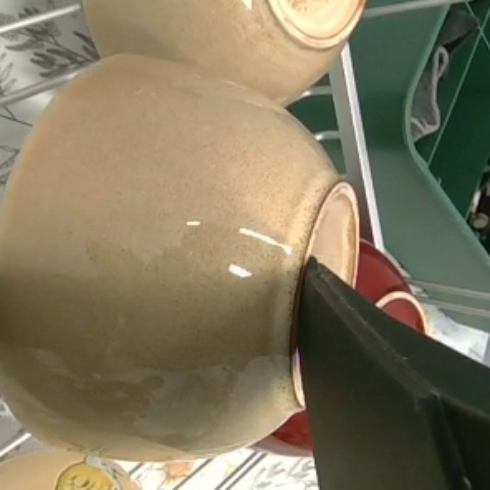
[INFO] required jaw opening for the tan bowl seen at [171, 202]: 6.8 cm
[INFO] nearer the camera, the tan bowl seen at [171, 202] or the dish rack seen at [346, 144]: the tan bowl
